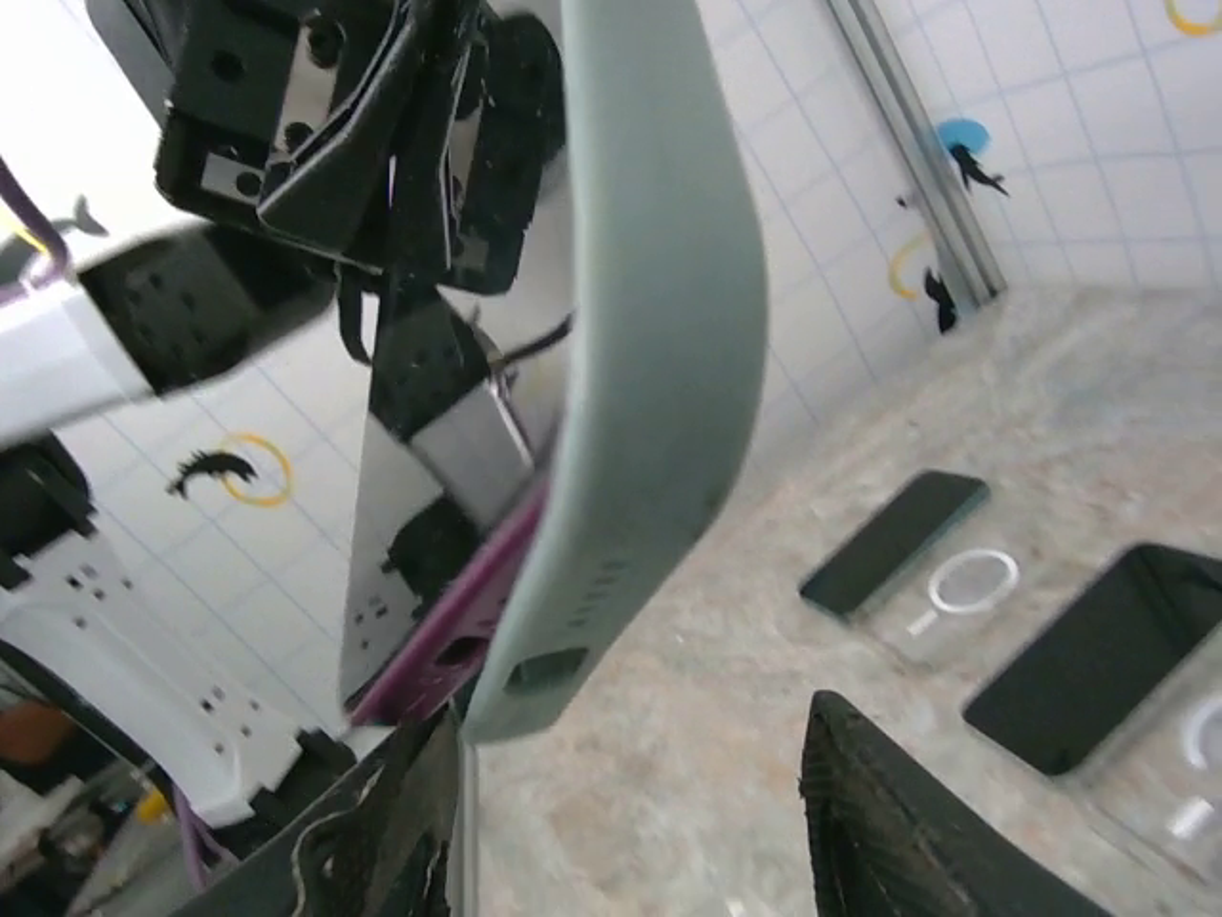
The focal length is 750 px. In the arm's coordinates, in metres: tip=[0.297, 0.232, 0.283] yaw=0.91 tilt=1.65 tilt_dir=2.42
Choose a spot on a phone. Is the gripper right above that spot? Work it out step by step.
Phone: at (1152, 610)
Spot straight below the gripper: below the picture
Error right in the picture ≈ 0.144 m
Error up in the picture ≈ 0.245 m
Picture right, in the arm's axes = (cos(yaw), sin(yaw)) = (cos(0.91), sin(0.91)) = (0.614, 0.790)
Picture up, in the arm's axes = (-sin(yaw), cos(yaw)) = (-0.790, 0.614)
Move = error right × picture right + error up × picture up = 0.144 × (0.614, 0.790) + 0.245 × (-0.790, 0.614) = (-0.105, 0.264) m
Goal = tip + move = (0.297, 0.232) + (-0.105, 0.264) = (0.192, 0.496) m
Distance to move = √((-0.105)² + 0.264²) = 0.284 m
Lined up (within 0.02 m)? 0.284 ≥ 0.02, so no
